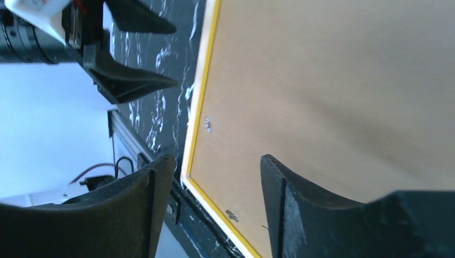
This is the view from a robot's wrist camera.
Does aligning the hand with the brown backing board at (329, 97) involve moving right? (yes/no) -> yes
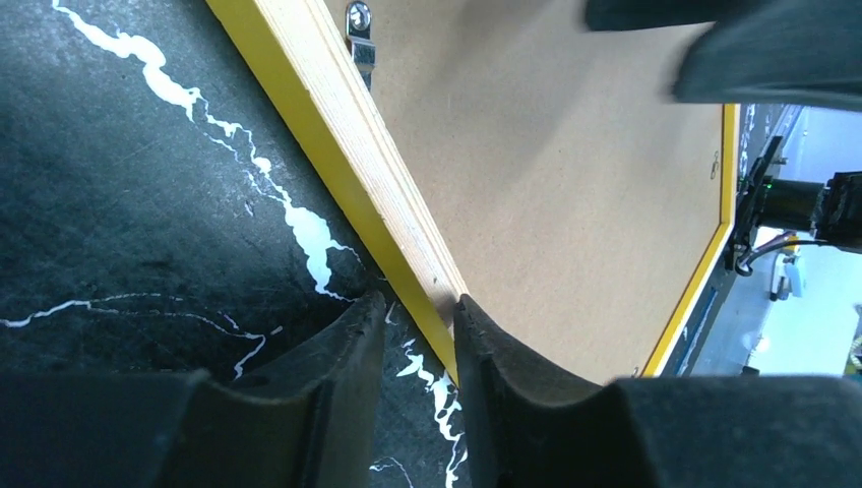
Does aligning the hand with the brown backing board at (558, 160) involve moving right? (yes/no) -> yes
